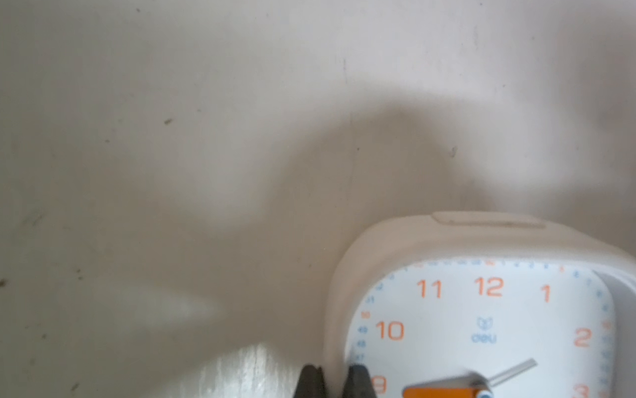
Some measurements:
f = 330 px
I'd like the distance from the camera to pixel [286, 140]. Report lengths in m. Answer in a sentence. From the lens, pixel [286, 140] is about 0.104 m away.
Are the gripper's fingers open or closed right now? Nearly closed
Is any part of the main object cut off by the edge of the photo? Yes, its lower part is.
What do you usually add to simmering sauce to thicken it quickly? A cornstarch slurry
For this image, determine the depth of pixel [116, 130]. Report lengths in m. Answer in a sentence. The estimated depth of pixel [116, 130] from the camera is 0.086 m.
Estimate the distance from the camera to the table at [118, 104]. Report lengths in m. Answer in a sentence. The z-distance from the camera to the table at [118, 104] is 0.086 m.
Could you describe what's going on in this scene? A pale clock with rounded corners and orange numerals sits at the lower right, partly out of frame. Around it is a plain, light surface with small dark marks and soft shadows. Two dark gripper tips poke in at the bottom edge, next to the clock.
